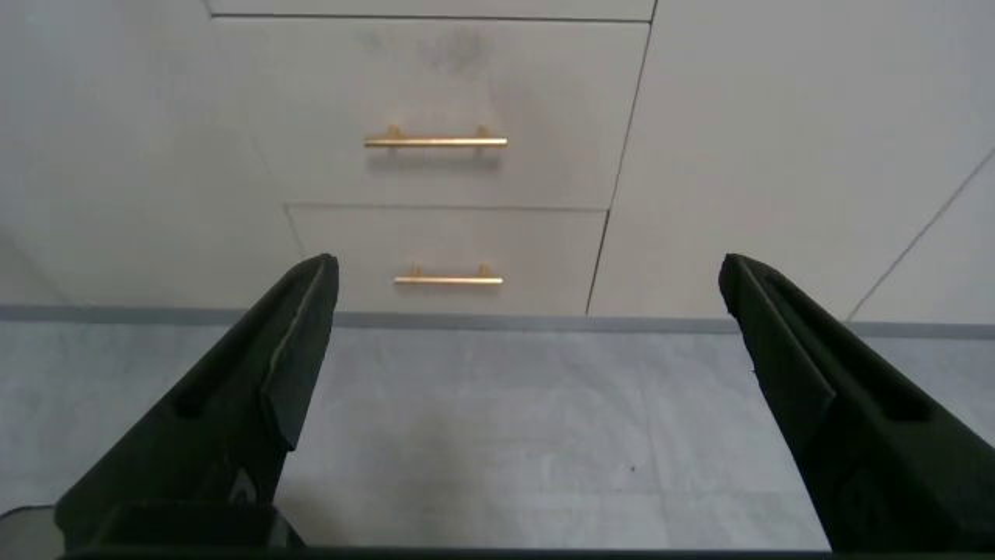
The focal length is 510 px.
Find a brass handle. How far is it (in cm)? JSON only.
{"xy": [395, 139], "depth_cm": 55.5}
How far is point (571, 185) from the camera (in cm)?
60.9
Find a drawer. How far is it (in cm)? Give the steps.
Pixel: (339, 78)
Edges: (247, 109), (628, 116)
Apparent size = √((628 - 247)² + (116 - 109)²) = 381 px
Physical size ≈ 40.1 cm
Depth = focal length × physical size / apparent size = 510 × 40.1 / 381 = 53.7 cm
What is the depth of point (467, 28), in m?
0.467
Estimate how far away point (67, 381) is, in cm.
78.1
